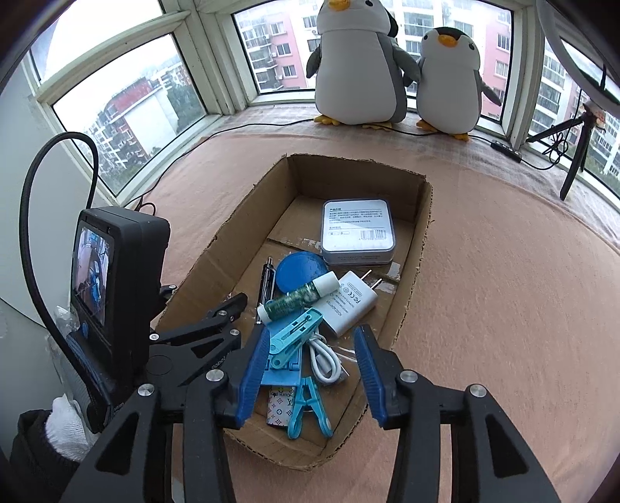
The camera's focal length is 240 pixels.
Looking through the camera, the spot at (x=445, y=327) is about 7 in away.
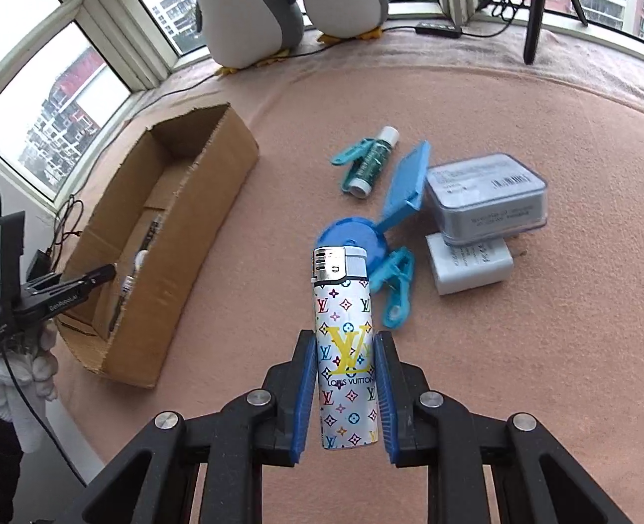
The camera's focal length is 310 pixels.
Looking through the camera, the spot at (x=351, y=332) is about 4 in away.
